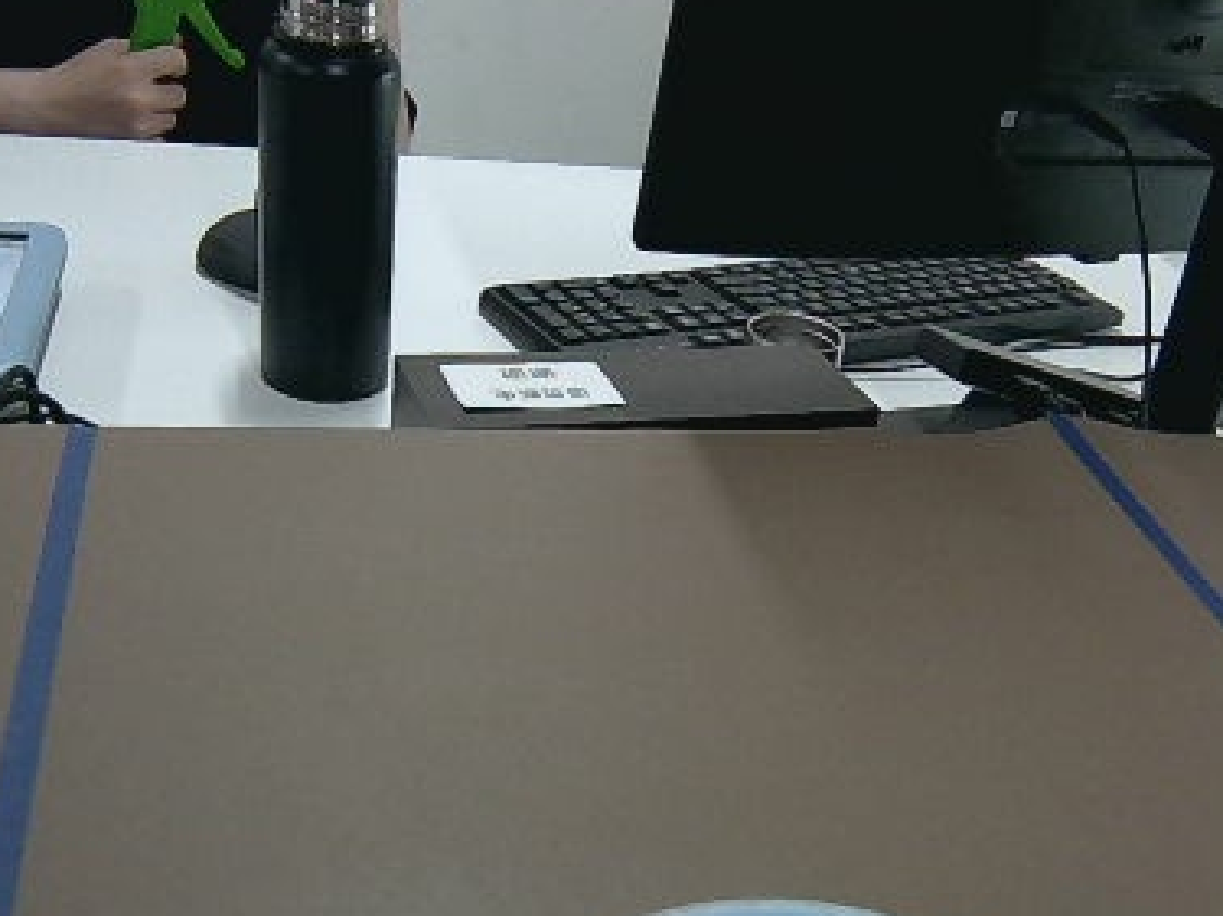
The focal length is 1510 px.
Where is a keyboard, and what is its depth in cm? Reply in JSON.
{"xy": [878, 301], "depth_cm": 100.3}
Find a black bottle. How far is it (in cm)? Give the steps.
Location: (327, 66)
Edge pixels: (259, 172), (396, 172)
Size in pixels = 396 - 259 = 137 px
Real size: about 6.9 cm
Distance = focal length * real size / size in pixels = 1510 * 6.9 / 137 = 76.1 cm
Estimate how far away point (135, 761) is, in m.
0.40
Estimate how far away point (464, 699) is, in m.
0.44
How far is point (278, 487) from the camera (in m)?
0.53
